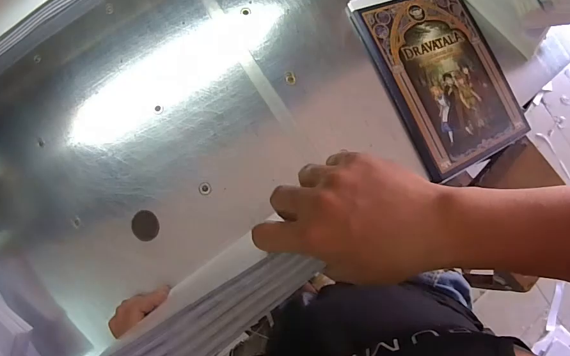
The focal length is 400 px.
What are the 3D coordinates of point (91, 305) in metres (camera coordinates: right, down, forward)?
(-0.282, 0.184, 0.497)

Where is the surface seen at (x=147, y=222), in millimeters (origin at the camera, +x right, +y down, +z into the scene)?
(-190, 63, 522)

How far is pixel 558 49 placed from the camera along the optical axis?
606 mm

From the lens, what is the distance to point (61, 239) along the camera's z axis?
0.508 meters

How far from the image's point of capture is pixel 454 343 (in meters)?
0.230

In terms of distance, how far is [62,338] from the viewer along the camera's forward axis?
476 millimetres

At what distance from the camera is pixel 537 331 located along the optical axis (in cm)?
121.7

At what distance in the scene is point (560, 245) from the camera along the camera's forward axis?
8.74 inches

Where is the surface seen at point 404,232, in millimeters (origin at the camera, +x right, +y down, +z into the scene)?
(78, 38, 255)

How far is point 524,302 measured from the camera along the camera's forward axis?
1202 mm

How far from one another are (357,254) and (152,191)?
13.97 inches

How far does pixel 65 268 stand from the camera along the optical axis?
50.5 cm

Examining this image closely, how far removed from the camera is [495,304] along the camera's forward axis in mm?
1148
